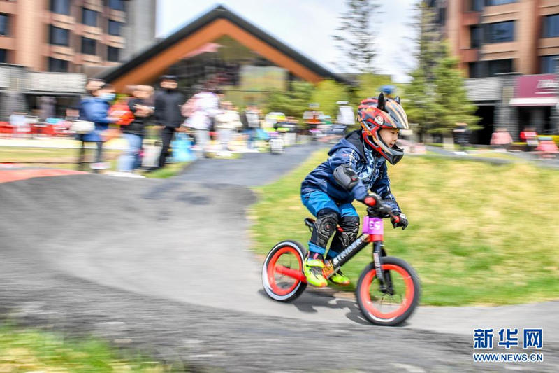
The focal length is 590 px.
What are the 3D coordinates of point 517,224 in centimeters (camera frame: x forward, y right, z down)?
(879, 356, 58)

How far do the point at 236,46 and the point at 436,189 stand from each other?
29805mm

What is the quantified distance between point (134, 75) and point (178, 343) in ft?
123

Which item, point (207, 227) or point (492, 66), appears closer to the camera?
point (207, 227)

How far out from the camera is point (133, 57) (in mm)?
38812

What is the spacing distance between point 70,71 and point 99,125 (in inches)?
2006

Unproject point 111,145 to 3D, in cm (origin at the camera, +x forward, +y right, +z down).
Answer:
(2645, -757, -186)

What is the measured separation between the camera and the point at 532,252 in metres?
7.84

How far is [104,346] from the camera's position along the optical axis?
12.8ft

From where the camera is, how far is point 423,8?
132ft

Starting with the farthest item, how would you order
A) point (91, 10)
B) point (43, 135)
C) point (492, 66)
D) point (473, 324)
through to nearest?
1. point (91, 10)
2. point (492, 66)
3. point (43, 135)
4. point (473, 324)

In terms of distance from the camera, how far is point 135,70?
39344 millimetres

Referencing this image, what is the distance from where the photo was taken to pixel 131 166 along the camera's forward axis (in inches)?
501

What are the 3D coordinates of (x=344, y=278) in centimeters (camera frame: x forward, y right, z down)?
(590, 66, 93)

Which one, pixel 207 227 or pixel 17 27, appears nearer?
pixel 207 227

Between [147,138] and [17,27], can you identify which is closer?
[147,138]

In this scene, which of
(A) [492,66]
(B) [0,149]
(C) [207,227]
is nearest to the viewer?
(C) [207,227]

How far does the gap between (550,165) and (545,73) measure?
38.2 m

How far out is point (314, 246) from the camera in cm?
566

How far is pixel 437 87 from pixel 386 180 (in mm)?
35491

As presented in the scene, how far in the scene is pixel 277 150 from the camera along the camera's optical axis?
17203 millimetres

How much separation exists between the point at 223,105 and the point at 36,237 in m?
11.5

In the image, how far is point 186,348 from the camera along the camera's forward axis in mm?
3891
